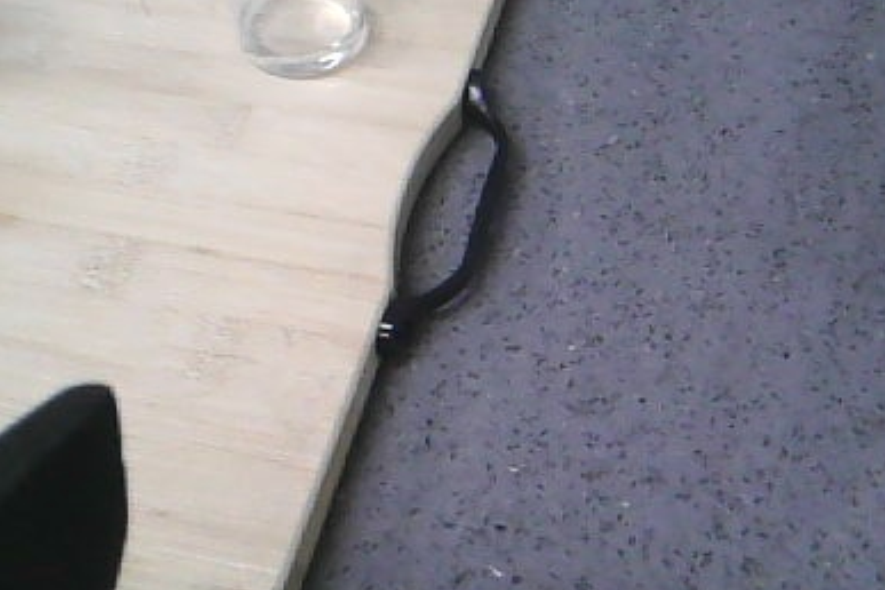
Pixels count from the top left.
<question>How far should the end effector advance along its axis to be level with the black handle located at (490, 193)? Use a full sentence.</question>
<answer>For the fingertips to be even with the black handle located at (490, 193), the arm must advance 23.5 centimetres.</answer>
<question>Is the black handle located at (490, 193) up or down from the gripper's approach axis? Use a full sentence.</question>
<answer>To aim directly at the black handle located at (490, 193), the end effector must shift, in its own frame, down.</answer>
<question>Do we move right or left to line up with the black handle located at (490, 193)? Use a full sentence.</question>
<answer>Aligning the TCP with the black handle located at (490, 193) requires a shift to the left.</answer>
